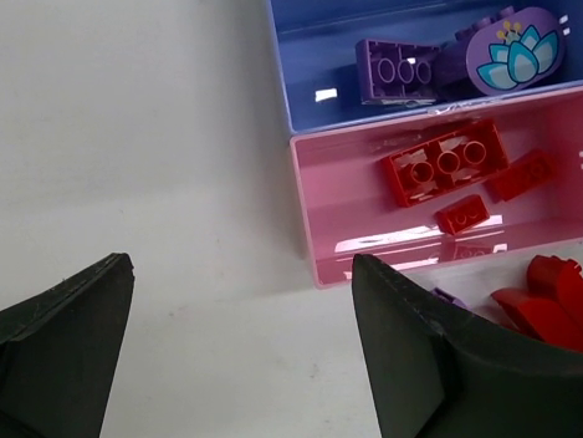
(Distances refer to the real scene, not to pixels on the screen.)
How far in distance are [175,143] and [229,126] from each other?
0.035m

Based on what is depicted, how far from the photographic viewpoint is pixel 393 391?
106mm

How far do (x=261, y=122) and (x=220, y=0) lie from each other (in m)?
0.079

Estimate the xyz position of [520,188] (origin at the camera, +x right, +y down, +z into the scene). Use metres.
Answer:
(0.136, -0.018, 0.298)

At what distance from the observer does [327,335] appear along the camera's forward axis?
308mm

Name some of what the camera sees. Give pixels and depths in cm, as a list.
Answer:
- purple-blue tray [327, 36]: 29.4 cm

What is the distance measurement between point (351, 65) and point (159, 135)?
0.124 meters

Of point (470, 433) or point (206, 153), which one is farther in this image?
point (206, 153)

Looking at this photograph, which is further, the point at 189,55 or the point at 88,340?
the point at 189,55

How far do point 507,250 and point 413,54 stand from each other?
0.125 meters

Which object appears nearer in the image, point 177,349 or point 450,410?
point 450,410

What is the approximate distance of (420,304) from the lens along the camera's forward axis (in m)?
0.102

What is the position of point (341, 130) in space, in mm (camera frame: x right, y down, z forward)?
(23, -42, 230)

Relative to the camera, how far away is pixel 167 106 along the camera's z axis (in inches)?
11.58

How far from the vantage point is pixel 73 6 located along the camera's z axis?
0.942 feet

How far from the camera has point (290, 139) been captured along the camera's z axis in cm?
22.9

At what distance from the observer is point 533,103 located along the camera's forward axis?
0.258 meters

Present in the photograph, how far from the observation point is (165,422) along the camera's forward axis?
30.5 cm
